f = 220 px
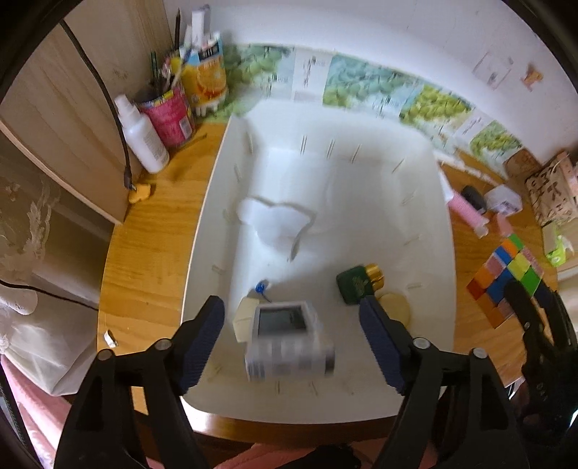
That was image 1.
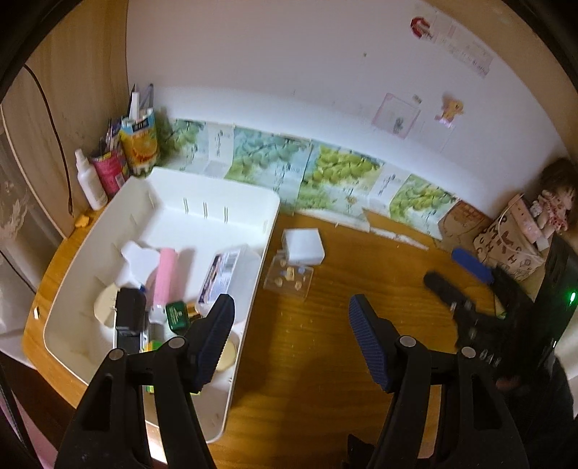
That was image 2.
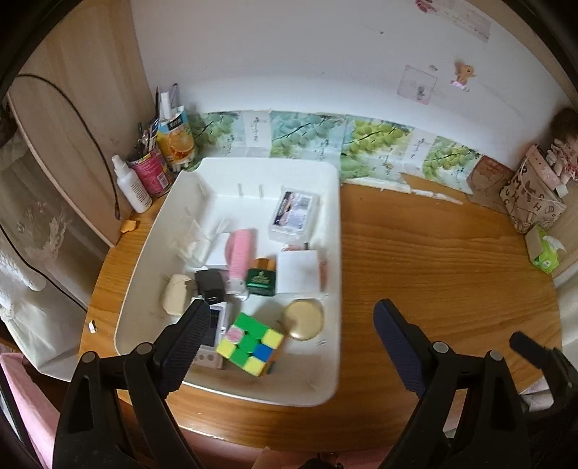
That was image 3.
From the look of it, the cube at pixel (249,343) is 213 mm from the camera.
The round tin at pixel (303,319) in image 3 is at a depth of 265 mm.
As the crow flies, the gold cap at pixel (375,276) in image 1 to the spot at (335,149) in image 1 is 177 mm.
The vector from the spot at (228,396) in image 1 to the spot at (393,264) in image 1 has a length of 241 mm.
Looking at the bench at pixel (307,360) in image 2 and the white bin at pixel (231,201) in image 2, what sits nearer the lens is the bench.
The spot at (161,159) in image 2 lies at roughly 429 mm from the camera.
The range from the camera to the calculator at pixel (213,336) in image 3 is 242 mm.
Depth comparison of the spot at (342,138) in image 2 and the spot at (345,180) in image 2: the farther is the spot at (345,180) in image 2.
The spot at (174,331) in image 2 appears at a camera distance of 218 mm.
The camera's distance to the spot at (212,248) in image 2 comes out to 329 mm.
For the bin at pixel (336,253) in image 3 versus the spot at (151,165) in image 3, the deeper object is the spot at (151,165) in image 3.
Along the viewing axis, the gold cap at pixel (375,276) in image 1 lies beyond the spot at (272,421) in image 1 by 91 mm.
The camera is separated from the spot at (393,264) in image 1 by 261 mm.
